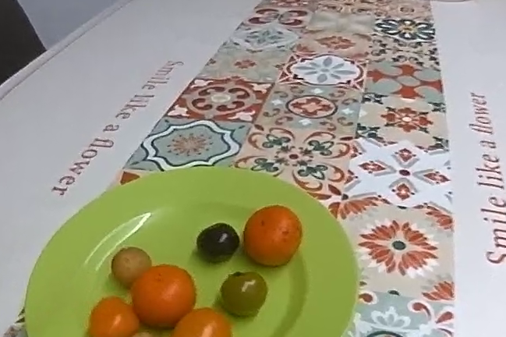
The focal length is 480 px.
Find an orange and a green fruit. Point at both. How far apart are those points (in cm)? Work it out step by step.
Orange: at (161, 294), depth ≈ 28.1 cm
Green fruit: at (244, 291), depth ≈ 28.6 cm
Offset across the image ≈ 4.9 cm
Depth offset = 28.6 − 28.1 = 0.5 cm
Straight-line distance = √(offset across the image² + depth offset²) = √(4.9² + 0.5²) = 4.9 cm
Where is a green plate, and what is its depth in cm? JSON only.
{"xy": [157, 213], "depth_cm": 36.9}
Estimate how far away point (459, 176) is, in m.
0.387
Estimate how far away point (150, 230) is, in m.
0.362
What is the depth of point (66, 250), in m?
0.339
